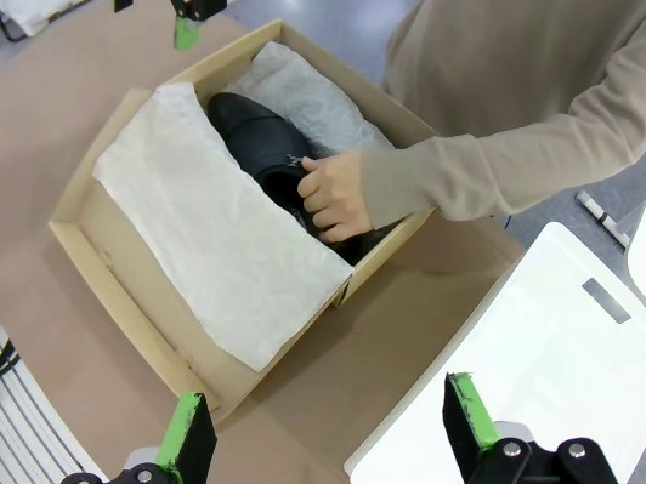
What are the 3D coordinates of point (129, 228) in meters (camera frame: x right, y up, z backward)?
(-0.250, 0.018, -0.533)

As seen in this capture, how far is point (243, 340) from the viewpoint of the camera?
1.472 ft

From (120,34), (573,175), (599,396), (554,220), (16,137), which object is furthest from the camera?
(554,220)

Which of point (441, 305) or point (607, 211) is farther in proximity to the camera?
point (607, 211)

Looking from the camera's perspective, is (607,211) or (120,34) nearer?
(120,34)

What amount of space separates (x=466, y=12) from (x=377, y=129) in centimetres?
19.9

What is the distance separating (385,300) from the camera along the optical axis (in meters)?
0.533

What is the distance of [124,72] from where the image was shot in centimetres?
65.9

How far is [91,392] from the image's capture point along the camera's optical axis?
0.454m

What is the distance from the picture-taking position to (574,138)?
0.382m

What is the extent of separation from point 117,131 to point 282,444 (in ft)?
1.375

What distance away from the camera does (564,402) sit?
19.05 inches

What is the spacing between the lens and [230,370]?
483mm

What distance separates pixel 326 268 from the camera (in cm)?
41.7

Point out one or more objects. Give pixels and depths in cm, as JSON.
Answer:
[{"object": "larger white box", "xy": [523, 386], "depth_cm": 49.3}]

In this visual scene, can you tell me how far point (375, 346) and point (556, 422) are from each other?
0.260m

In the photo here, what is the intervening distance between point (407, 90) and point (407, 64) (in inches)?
1.71

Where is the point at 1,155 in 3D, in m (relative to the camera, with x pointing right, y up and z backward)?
(-0.523, 0.142, -0.574)
